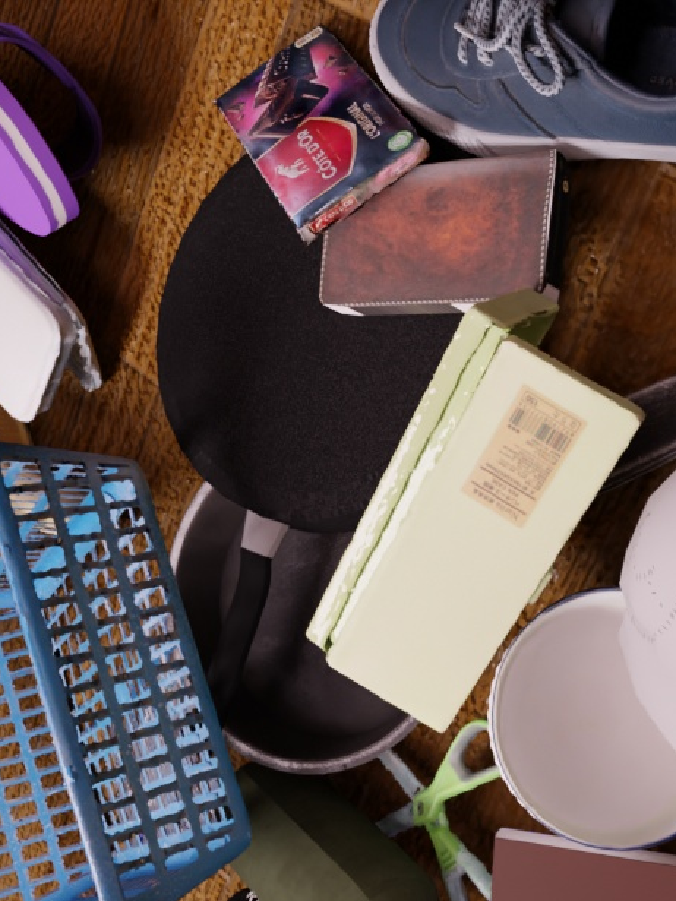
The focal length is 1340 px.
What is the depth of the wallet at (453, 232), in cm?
63.9
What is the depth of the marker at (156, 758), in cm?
85.2
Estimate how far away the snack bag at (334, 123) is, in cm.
68.2
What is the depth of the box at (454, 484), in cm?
60.9
